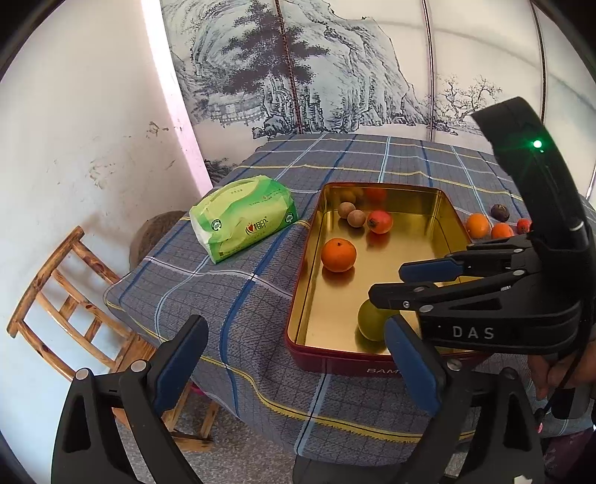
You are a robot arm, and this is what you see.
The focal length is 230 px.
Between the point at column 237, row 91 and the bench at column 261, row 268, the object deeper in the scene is the point at column 237, row 91.
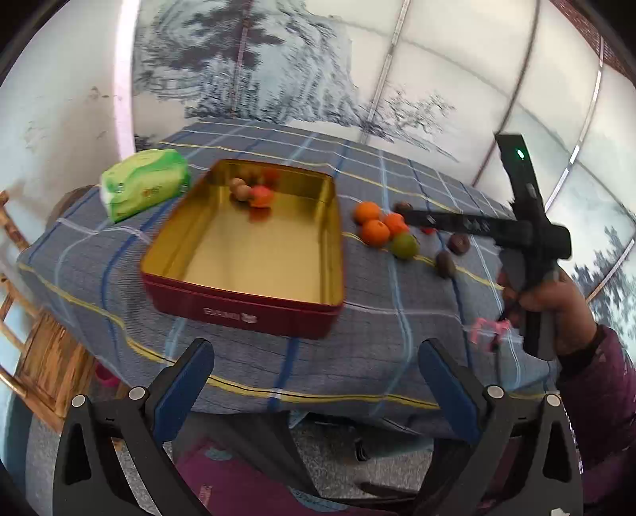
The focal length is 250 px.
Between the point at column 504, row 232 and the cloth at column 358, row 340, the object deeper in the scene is the cloth at column 358, row 340.
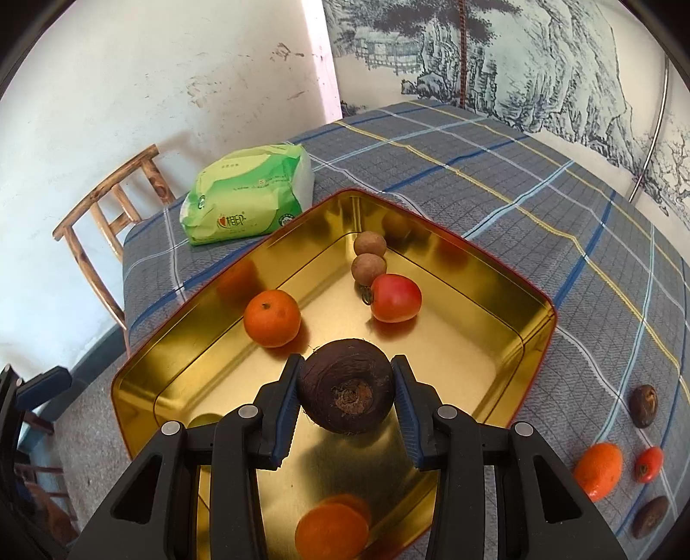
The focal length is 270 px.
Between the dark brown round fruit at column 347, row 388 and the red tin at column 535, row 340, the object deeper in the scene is the red tin.
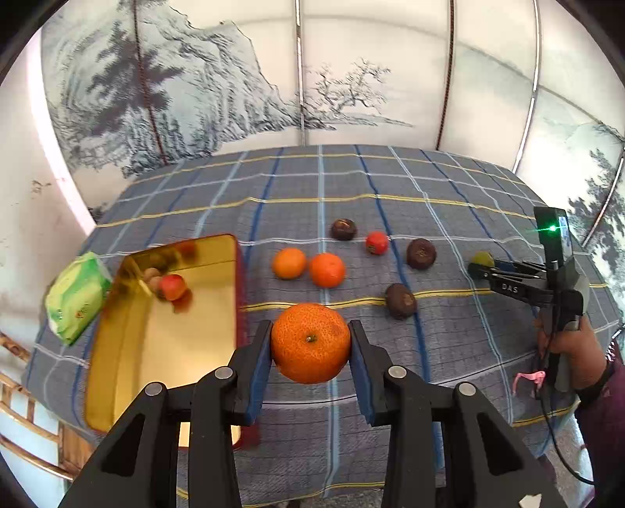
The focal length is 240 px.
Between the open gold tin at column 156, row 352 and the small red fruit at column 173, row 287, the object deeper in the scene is the small red fruit.
